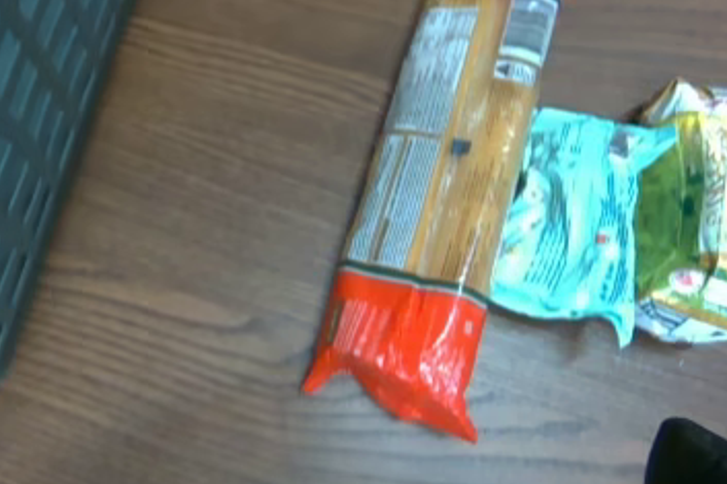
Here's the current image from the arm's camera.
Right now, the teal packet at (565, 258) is 285 millimetres from the gripper tips.
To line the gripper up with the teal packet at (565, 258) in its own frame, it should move 144 millimetres right and 95 millimetres down.
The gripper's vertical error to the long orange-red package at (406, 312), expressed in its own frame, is 113 millimetres down.
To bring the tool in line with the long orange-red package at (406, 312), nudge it right.
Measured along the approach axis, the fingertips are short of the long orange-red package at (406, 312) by 205 millimetres.
